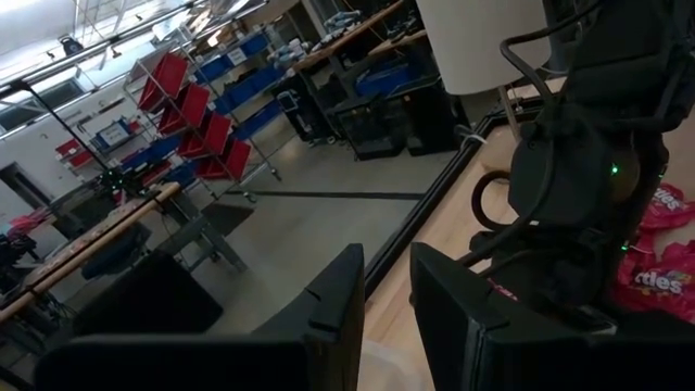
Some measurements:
Which is nearer to us in this shot, the spot at 274,293 or the spot at 90,43?
the spot at 274,293
which one is more distant the spot at 146,95 or the spot at 61,27
the spot at 61,27
Find the distance between the spot at 37,226 and the camera.
3.3 metres
Length of the straight line joining the spot at 90,43 and the spot at 37,226?
2.7 metres
What depth does the camera see the spot at 17,34 at?
4.1 metres
What's the z-distance of the spot at 114,109 from the camera?
4.7 metres
how far the spot at 61,27 from the spot at 146,95
2.2 metres
